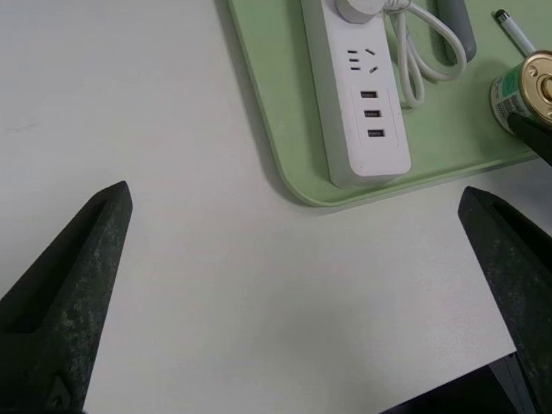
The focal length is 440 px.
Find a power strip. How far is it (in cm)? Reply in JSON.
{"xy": [353, 70], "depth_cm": 30.2}
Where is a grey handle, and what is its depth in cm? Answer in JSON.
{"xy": [450, 0], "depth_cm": 36.2}
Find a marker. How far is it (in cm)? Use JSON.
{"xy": [505, 20], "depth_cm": 39.1}
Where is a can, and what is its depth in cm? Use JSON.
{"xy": [536, 90], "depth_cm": 34.5}
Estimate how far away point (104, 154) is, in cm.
27.4
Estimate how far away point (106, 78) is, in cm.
28.4
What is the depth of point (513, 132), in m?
0.34
